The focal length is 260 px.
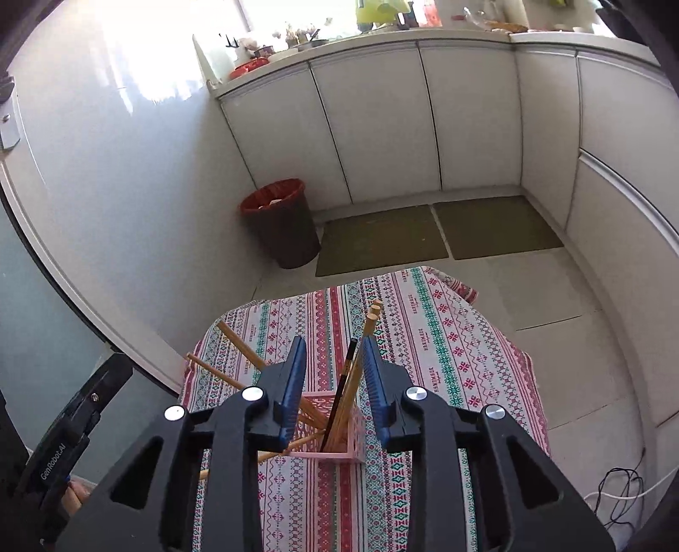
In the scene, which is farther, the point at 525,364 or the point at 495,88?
the point at 495,88

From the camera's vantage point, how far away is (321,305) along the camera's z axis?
1.598ft

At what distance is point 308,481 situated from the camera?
0.905 feet

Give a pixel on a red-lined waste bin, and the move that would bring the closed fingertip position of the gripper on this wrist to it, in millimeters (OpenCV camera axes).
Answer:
[281,224], offset (-191, -237, 782)

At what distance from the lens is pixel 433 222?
40.18 inches

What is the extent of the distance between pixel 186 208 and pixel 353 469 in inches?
30.35

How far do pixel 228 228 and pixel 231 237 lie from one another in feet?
0.11

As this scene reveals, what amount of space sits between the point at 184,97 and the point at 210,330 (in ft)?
2.56

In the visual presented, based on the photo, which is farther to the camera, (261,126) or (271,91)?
(261,126)

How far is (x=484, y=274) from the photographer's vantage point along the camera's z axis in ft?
2.49

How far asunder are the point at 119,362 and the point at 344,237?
40.71 inches

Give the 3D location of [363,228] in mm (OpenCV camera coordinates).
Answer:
(122, -227, 1122)

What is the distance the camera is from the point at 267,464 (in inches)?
11.93

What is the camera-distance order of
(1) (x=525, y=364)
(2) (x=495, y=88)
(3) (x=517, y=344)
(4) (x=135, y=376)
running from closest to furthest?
(1) (x=525, y=364) < (4) (x=135, y=376) < (3) (x=517, y=344) < (2) (x=495, y=88)

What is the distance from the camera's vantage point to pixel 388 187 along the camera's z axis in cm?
105.6

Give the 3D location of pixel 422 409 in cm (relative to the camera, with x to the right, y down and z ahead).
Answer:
(2.7, 3.9, 7.0)

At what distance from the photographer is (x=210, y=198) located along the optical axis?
788mm

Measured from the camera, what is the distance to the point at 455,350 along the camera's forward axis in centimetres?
36.1
